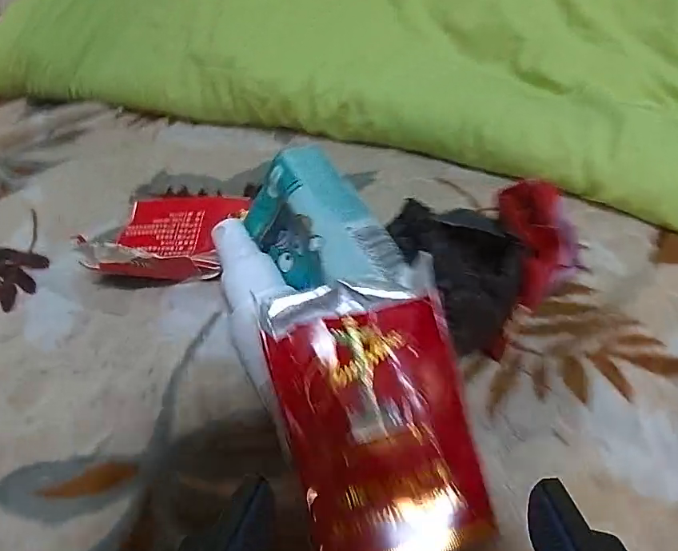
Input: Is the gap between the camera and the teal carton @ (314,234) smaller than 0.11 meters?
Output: No
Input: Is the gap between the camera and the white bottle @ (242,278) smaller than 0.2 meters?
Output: Yes
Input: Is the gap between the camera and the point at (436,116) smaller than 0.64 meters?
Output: Yes
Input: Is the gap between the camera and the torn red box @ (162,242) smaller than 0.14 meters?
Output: No
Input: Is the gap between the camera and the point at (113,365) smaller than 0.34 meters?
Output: Yes
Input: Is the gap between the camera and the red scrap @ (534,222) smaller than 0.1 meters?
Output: No
